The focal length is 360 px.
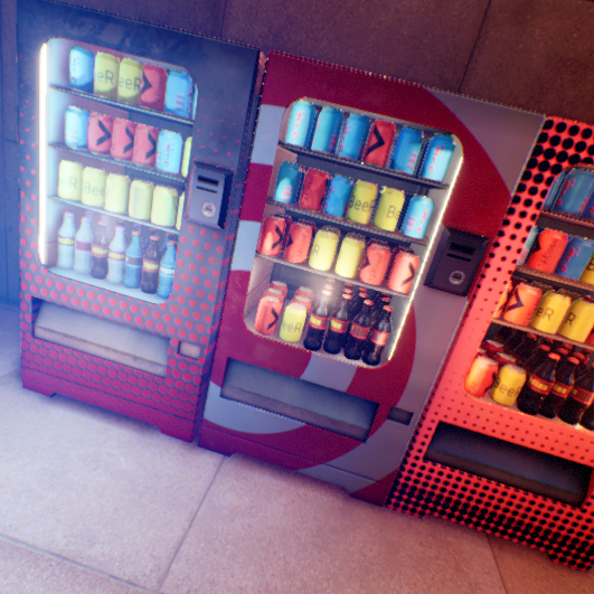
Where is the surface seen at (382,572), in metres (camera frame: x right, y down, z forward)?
(0.39, 1.27, 1.65)

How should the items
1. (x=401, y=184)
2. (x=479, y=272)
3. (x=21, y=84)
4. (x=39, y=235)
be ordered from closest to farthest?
(x=479, y=272), (x=21, y=84), (x=39, y=235), (x=401, y=184)

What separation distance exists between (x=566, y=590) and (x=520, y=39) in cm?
290

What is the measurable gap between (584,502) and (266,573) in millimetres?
1604

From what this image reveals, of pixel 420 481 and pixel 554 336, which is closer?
pixel 554 336

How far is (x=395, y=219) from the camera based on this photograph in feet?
5.59

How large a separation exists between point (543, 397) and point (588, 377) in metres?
0.23

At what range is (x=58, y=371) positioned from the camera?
84.0 inches

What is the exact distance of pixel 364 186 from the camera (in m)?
1.67

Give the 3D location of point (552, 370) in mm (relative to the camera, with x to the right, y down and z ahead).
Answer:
(1235, 357, 1706)

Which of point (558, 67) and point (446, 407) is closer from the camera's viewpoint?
point (446, 407)

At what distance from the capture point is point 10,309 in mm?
2995

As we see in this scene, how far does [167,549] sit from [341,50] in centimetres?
274

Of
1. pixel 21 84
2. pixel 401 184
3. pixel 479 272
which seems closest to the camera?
pixel 479 272

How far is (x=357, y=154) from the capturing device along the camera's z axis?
164 cm

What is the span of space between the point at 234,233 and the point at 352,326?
0.76m

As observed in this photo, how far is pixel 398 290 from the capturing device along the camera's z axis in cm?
175

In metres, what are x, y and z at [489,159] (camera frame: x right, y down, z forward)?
(0.77, -0.55, 1.41)

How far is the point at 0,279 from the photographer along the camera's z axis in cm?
306

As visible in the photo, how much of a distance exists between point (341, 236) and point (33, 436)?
6.77ft

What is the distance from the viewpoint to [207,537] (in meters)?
1.62

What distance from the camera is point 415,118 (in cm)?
142

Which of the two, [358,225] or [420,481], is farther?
[420,481]
